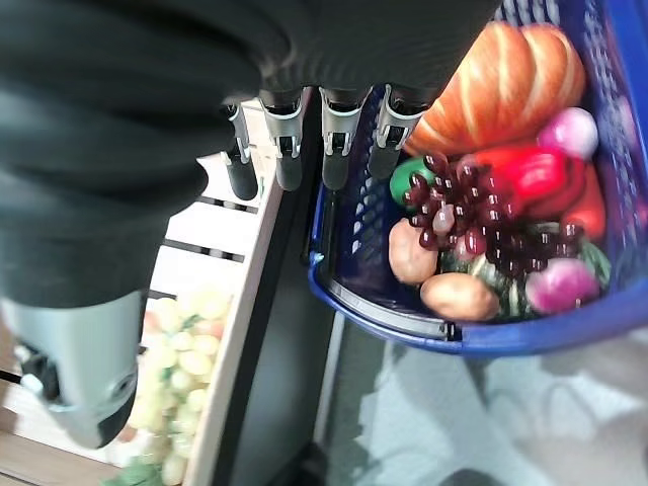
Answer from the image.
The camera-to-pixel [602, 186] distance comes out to 35.4 centimeters.
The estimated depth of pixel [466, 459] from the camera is 53.6 centimeters.
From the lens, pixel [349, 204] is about 40.6 centimeters away.
